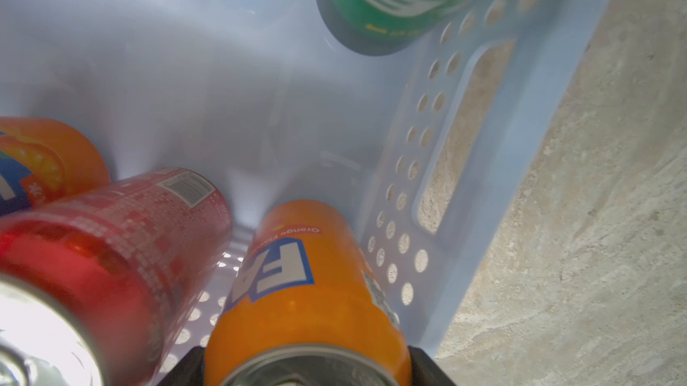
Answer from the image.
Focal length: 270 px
hand-cam up/down offset from the gripper's centerline to the orange can at (306, 283) (centimeters) = up: 3
